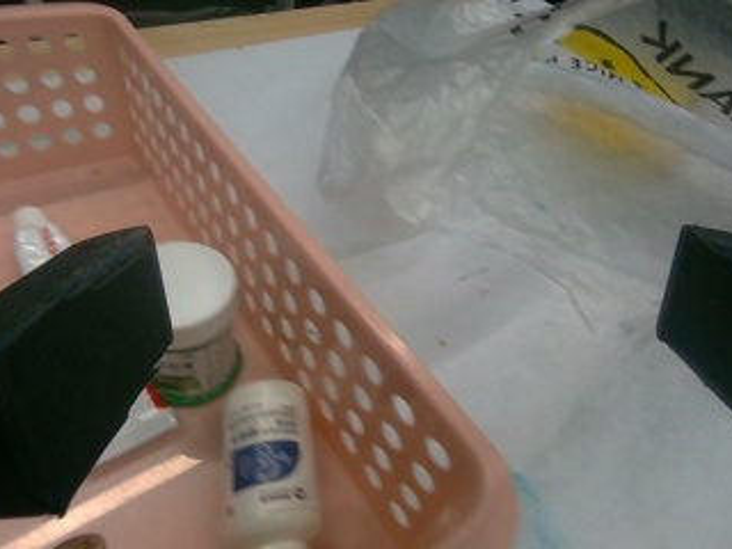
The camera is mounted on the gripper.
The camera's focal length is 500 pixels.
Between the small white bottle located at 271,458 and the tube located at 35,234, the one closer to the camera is the small white bottle.
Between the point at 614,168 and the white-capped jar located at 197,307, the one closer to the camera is the white-capped jar located at 197,307.
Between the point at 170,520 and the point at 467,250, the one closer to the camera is the point at 170,520.
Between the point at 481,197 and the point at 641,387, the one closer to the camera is the point at 641,387.
